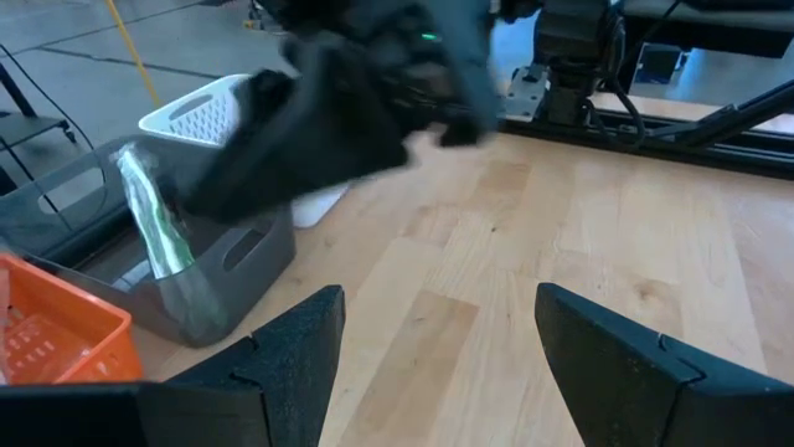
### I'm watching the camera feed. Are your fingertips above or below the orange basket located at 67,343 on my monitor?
The fingertips appear above the orange basket located at 67,343 in the photo.

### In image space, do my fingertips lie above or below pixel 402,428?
The fingertips appear above pixel 402,428 in the photo.

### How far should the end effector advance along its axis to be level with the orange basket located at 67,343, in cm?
Approx. 14.5 centimeters.

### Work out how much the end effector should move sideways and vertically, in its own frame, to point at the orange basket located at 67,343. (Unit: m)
Go 0.252 meters to the left and 0.122 meters down.

